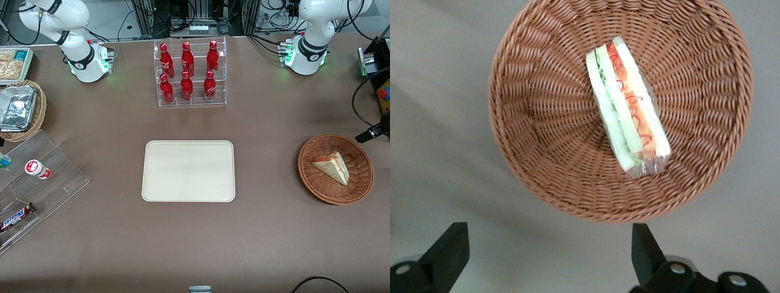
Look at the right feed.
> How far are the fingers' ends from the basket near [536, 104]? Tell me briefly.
The basket near [536, 104] sits 22.2 centimeters from the gripper's fingertips.
